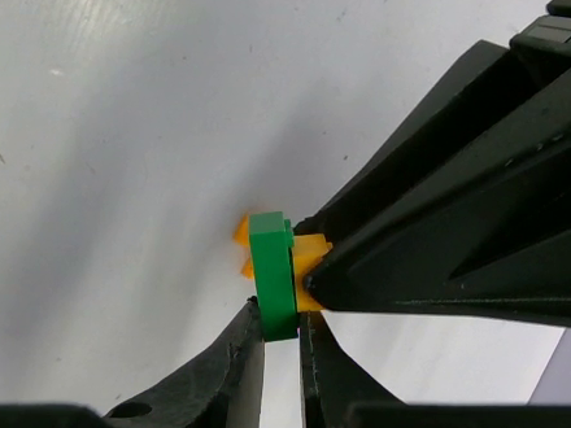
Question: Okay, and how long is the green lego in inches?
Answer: Somewhere around 1.4 in.

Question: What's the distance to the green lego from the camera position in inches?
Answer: It's about 5.0 in away.

